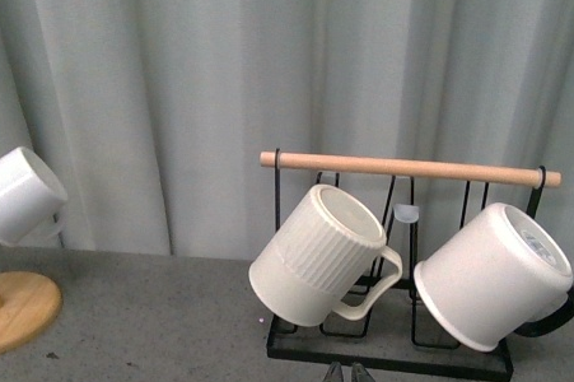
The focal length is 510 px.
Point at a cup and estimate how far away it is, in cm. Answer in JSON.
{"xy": [326, 243], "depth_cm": 39.0}
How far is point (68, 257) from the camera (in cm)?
62.4
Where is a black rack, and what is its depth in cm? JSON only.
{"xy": [372, 341], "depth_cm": 49.5}
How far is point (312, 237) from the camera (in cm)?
39.4
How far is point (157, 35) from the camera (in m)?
0.495
